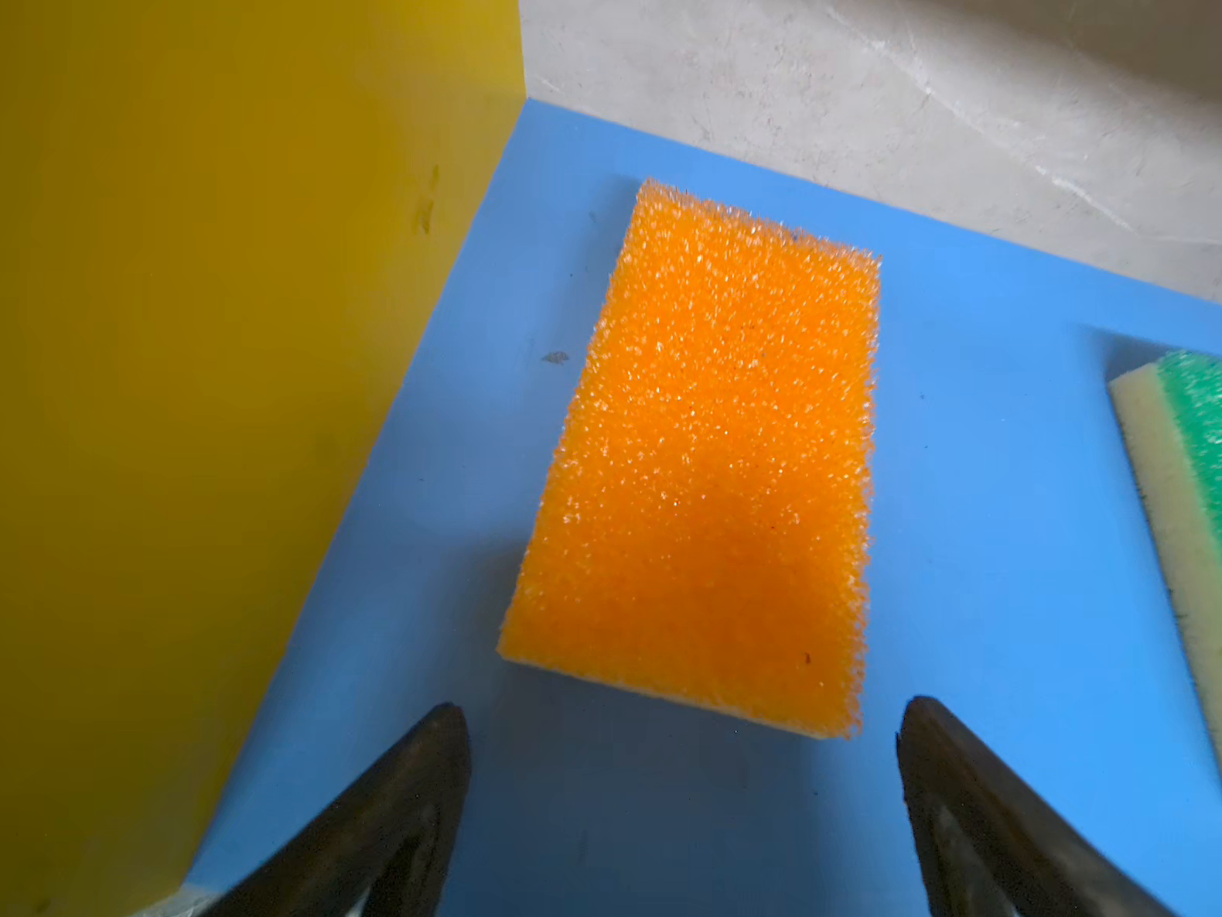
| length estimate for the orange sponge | 115 mm |
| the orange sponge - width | 68 mm |
